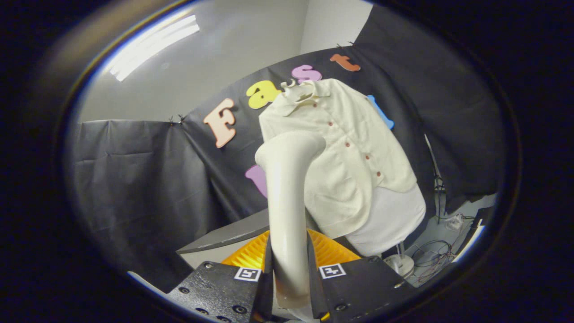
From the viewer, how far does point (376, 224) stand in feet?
1.262

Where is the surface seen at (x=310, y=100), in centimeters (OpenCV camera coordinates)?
(6.9, -27.3, 47.4)

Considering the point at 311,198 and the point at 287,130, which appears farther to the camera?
the point at 287,130

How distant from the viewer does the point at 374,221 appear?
389 millimetres

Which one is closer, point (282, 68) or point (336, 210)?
point (336, 210)

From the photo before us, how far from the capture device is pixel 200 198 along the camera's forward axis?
0.672 metres

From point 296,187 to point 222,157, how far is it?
836mm

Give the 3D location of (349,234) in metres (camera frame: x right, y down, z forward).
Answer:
(0.188, 0.246, 0.399)

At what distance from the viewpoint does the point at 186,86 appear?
1.128m

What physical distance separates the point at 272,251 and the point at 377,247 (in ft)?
1.474

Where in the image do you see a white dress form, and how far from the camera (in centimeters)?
[394, 219], 36.9 centimeters

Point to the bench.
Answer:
(224,233)

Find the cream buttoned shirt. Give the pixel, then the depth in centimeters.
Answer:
[345, 152], 44.7 centimeters

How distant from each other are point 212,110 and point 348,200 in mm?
1048

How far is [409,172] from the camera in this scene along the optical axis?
0.389m

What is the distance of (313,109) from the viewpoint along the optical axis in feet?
1.581

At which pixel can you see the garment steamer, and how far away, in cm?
[287,202], 12.7 cm

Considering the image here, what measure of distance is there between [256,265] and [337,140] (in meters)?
0.454

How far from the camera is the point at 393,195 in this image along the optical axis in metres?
0.398

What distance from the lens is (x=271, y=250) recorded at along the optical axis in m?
0.105

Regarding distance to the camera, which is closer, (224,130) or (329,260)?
(329,260)
